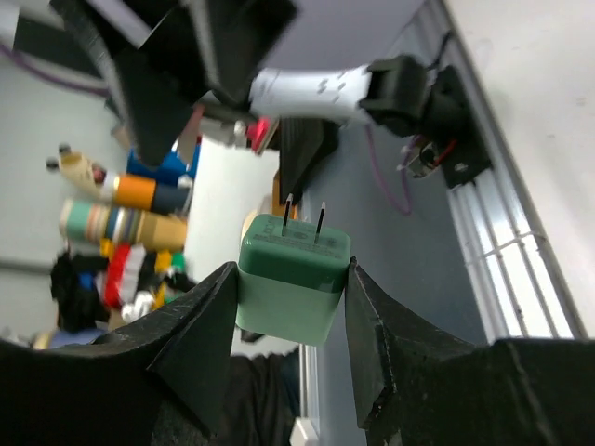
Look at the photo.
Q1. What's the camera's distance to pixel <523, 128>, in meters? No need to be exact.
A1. I'd say 0.43 m.

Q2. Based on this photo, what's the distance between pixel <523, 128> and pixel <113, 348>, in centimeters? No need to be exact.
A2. Looks like 48 cm.

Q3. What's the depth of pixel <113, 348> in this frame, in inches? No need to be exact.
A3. That's 2 in.

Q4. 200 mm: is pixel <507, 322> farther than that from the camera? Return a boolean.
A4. True

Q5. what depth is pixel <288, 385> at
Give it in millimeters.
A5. It's 1019 mm away.

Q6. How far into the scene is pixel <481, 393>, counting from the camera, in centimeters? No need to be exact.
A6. 4 cm.

